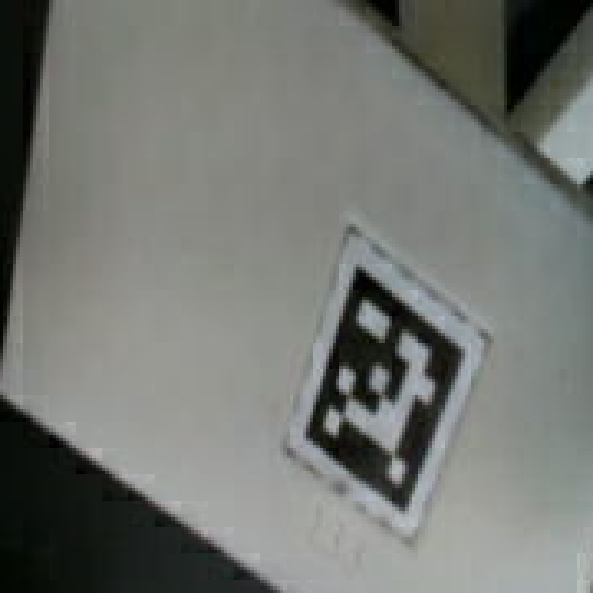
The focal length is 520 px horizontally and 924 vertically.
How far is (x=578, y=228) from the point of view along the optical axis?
0.260 ft

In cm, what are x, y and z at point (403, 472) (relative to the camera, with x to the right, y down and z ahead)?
(1.9, 1.7, 9.2)

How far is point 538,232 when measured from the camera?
0.080m

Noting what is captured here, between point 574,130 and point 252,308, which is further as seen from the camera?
point 574,130

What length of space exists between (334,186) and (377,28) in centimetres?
1.4

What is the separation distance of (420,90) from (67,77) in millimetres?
52

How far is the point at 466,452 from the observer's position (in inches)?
3.60

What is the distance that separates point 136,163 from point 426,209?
45mm

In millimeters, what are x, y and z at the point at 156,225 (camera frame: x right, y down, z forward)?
(-22, -6, 83)

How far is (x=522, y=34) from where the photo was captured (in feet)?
0.763

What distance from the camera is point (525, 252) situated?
0.081 metres

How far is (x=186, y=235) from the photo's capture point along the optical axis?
8.3 cm

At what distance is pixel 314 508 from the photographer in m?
0.093

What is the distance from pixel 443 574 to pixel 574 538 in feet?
0.078

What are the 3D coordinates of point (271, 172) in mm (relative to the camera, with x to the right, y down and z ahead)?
(-4, -11, 80)

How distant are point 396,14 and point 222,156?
44mm

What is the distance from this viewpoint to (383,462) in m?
0.091

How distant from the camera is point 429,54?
0.105 m

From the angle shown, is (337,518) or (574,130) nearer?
(337,518)

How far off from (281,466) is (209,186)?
3.1 cm
